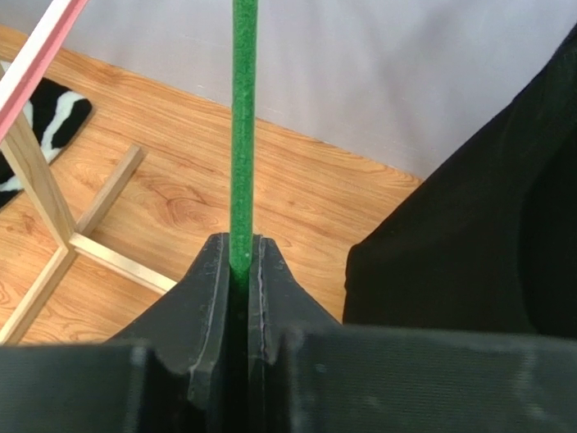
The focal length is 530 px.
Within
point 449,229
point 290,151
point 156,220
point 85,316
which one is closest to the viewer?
point 449,229

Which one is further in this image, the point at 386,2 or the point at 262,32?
the point at 262,32

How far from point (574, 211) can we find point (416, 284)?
141 mm

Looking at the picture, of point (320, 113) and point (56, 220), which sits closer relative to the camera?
point (56, 220)

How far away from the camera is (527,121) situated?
12.38 inches

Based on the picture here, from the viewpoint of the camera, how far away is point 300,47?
0.55 metres

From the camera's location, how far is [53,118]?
2.017ft

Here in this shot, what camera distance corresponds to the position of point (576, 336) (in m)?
0.23

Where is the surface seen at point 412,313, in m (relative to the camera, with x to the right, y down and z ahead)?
(0.087, 0.069, 0.391)

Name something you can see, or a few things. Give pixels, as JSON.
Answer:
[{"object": "green hanger", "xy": [246, 79]}]

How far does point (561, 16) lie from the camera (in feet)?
1.43

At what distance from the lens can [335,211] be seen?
2.105 feet

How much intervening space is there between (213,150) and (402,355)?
0.63 meters

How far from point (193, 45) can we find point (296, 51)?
0.13 meters

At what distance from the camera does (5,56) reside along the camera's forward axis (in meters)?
0.65

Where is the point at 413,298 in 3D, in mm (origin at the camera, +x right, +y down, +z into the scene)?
(88, 58, 392)

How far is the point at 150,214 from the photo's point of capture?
0.60 metres

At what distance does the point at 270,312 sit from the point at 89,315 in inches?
19.70
